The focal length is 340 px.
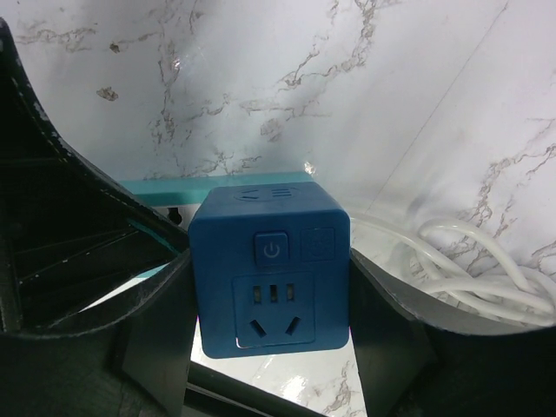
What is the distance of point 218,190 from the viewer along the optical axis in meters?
0.159

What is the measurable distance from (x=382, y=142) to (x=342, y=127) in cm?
2.7

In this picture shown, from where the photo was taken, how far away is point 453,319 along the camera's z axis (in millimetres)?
74

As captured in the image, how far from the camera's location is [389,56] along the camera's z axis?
0.630 ft

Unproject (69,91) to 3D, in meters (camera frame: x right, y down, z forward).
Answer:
(-0.114, -0.065, 0.185)

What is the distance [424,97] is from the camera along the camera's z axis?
0.657 feet

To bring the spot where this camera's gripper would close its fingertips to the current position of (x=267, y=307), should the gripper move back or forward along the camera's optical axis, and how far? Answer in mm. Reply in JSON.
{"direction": "back", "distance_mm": 19}

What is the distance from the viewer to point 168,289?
101mm

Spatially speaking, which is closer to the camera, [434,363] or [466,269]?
[434,363]

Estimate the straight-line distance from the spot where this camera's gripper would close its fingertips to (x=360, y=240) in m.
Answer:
0.095

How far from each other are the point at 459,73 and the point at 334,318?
0.533ft

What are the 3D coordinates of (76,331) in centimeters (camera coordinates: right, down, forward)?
(-4.0, 2.4, 6.7)

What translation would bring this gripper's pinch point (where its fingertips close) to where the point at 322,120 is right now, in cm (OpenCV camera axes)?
(2.9, -7.3, 5.1)

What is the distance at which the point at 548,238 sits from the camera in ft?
0.773

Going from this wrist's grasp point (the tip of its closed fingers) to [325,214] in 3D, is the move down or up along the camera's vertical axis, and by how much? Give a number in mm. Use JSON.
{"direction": "up", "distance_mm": 19}

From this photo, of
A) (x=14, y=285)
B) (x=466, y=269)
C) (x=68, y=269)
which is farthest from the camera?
(x=466, y=269)

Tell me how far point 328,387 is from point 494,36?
10.26 inches

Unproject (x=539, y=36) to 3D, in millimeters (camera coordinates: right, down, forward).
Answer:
(152, -100, 195)

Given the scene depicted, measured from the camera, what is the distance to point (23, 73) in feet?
0.279

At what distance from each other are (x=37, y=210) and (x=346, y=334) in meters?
0.120

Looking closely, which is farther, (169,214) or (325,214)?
(169,214)

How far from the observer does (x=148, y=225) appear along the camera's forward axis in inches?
5.83

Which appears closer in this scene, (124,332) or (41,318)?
(124,332)

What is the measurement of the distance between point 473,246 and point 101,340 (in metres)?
0.239

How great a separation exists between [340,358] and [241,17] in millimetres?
235

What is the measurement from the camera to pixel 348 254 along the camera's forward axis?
0.417 ft

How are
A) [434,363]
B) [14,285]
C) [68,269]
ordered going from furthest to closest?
[68,269] → [14,285] → [434,363]
